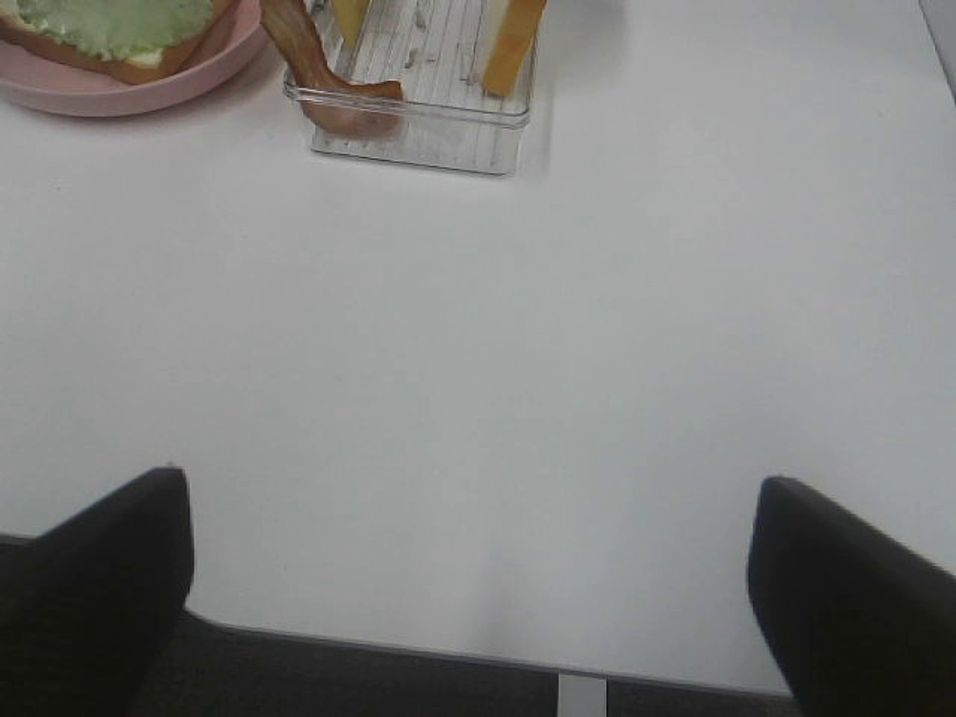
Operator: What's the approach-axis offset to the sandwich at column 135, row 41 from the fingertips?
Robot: 362 mm
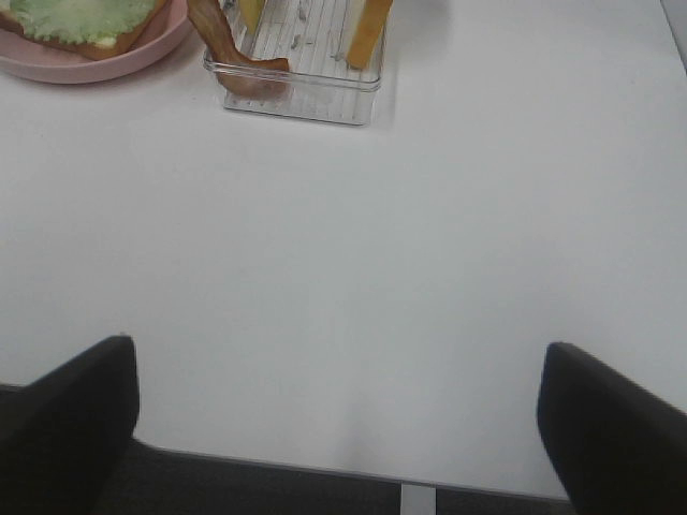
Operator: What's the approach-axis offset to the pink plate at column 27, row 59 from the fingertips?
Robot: 362 mm
